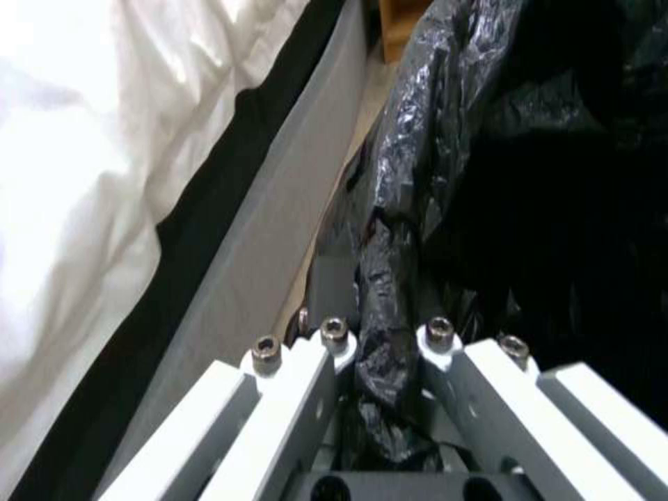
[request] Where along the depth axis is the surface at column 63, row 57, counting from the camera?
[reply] 24.7 cm.
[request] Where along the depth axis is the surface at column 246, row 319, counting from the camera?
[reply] 55.5 cm.
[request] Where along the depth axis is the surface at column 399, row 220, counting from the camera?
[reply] 11.1 cm.
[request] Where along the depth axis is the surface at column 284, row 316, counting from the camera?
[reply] 65.9 cm.
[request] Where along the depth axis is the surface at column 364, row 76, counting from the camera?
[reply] 112.6 cm.
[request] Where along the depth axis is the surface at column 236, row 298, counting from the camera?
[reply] 53.1 cm.
